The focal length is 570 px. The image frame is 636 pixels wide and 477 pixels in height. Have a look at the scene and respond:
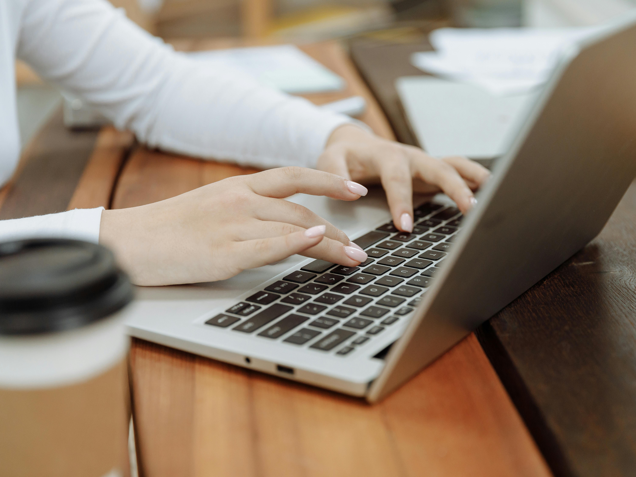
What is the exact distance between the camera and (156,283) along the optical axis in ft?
1.47

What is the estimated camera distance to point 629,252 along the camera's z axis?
1.68ft

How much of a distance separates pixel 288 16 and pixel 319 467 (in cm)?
243

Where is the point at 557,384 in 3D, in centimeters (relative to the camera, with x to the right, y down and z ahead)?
(15, 9, 35)

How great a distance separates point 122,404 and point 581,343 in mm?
294

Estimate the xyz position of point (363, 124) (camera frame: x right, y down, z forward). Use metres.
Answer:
(0.06, -0.15, 0.77)

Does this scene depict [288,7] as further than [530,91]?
Yes

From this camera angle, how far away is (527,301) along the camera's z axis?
436 millimetres

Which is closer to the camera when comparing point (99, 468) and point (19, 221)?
point (99, 468)

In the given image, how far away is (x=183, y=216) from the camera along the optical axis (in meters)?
0.47

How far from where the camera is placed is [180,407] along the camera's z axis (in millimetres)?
348

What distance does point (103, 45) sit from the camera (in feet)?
2.59

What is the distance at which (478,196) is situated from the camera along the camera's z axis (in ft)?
1.19

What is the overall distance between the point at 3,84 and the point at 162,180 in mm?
240

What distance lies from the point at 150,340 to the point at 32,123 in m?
1.94

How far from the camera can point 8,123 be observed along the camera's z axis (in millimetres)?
709

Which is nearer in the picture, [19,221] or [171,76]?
[19,221]

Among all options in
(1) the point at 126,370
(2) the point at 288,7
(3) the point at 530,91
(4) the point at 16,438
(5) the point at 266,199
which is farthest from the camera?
(2) the point at 288,7

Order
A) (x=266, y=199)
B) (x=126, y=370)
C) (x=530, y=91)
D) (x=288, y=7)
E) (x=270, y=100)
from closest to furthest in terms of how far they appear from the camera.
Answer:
(x=126, y=370) → (x=266, y=199) → (x=270, y=100) → (x=530, y=91) → (x=288, y=7)

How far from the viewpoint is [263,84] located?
984mm

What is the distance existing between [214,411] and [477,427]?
0.15 metres

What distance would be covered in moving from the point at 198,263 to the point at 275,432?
6.4 inches

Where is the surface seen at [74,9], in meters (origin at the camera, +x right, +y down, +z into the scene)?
(-0.32, -0.30, 0.77)
